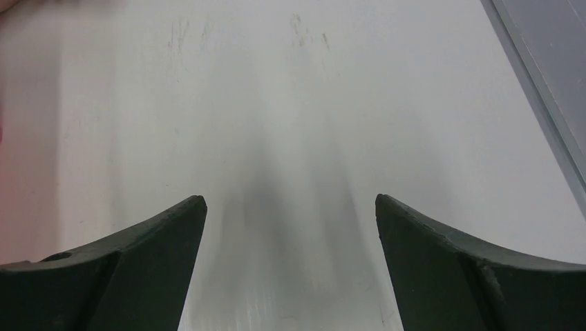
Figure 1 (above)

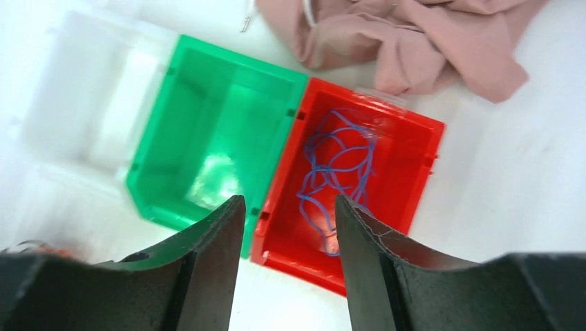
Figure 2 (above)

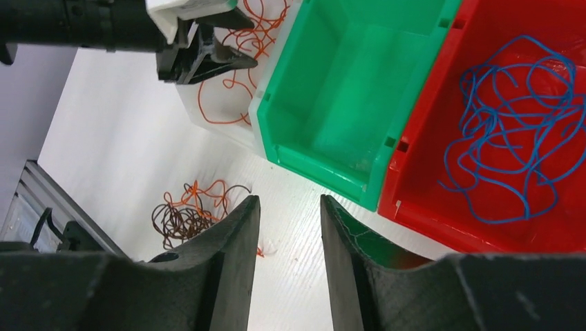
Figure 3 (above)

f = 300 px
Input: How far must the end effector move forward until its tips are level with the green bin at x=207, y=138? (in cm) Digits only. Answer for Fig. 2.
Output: 15.4
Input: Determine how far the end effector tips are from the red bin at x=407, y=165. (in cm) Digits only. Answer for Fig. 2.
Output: 15.7
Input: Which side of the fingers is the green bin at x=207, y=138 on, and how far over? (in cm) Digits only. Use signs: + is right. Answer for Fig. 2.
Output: -9.2
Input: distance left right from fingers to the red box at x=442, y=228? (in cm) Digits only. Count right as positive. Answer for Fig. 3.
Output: 11.4
